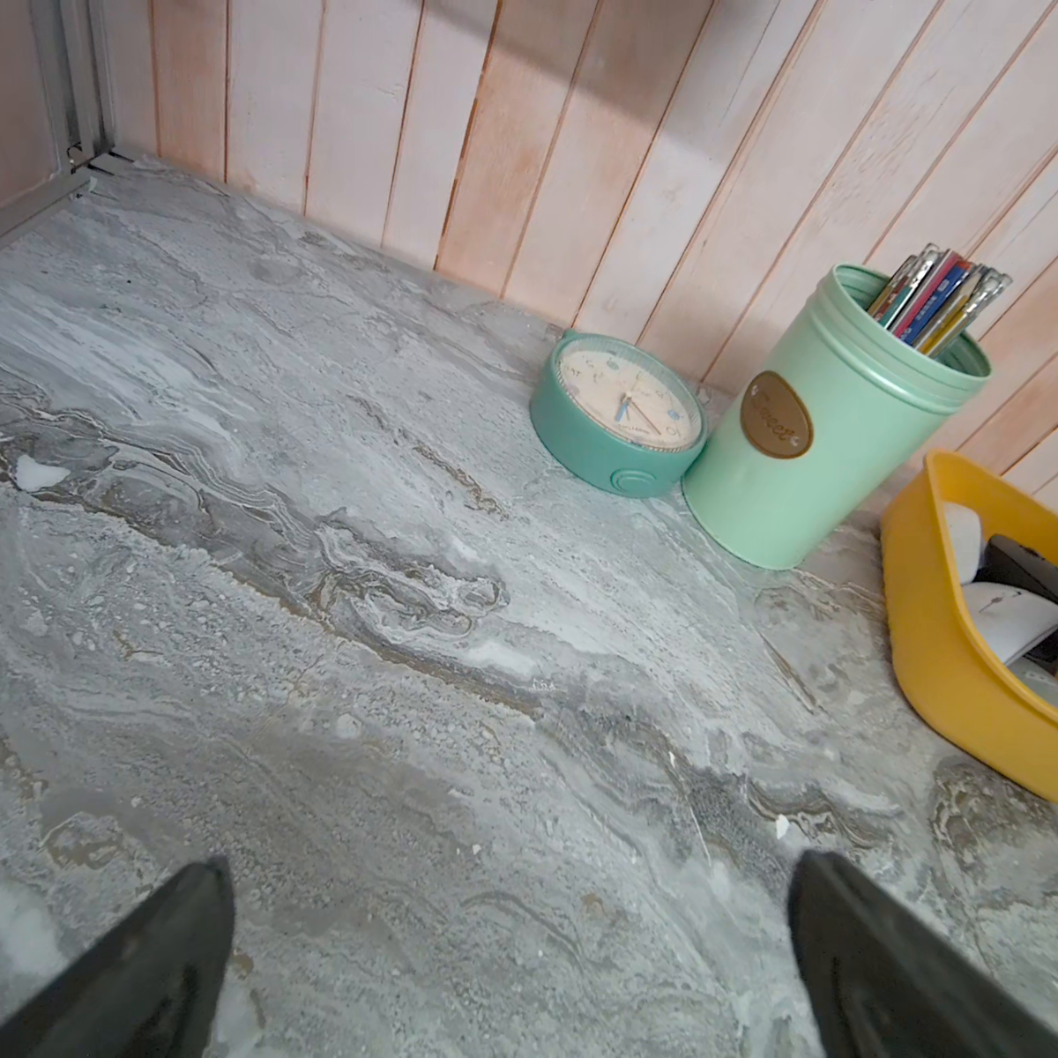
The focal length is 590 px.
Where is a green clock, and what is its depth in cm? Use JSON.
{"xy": [617, 416], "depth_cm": 39.5}
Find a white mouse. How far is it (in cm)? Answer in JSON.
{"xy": [1017, 619], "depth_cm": 36.7}
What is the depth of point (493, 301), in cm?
48.9
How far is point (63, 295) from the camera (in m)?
0.337
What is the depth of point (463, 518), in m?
0.337
